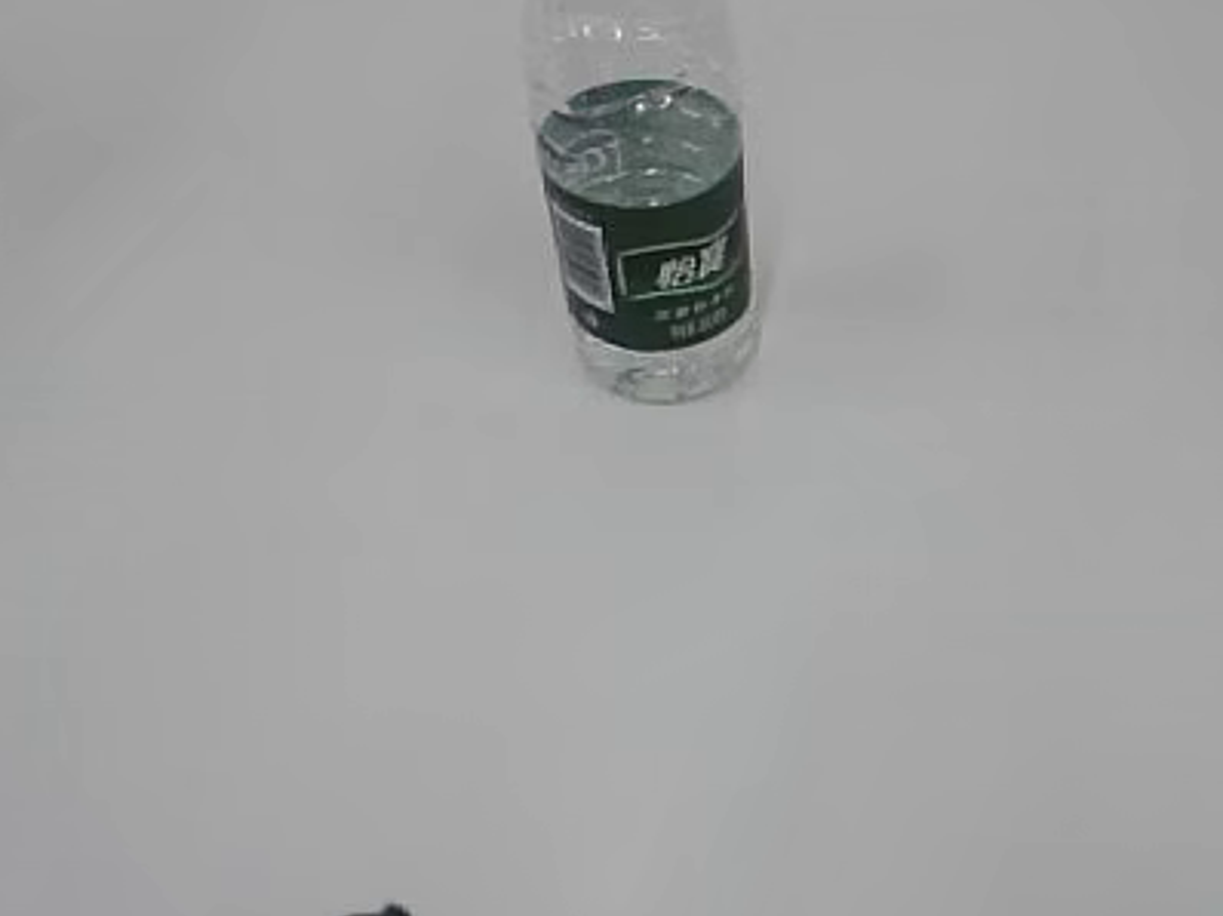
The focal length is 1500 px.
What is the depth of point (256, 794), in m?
0.391
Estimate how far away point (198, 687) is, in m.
0.412
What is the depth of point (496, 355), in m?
0.496
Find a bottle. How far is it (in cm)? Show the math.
Position in the image: (649, 195)
Endpoints: (541, 188), (743, 171)
Apparent size = sqrt((743 - 541)^2 + (188 - 171)^2) = 203 px
Actual size: about 5.8 cm
Distance from the camera = focal length * actual size / apparent size = 1500 * 5.8 / 203 = 42.9 cm
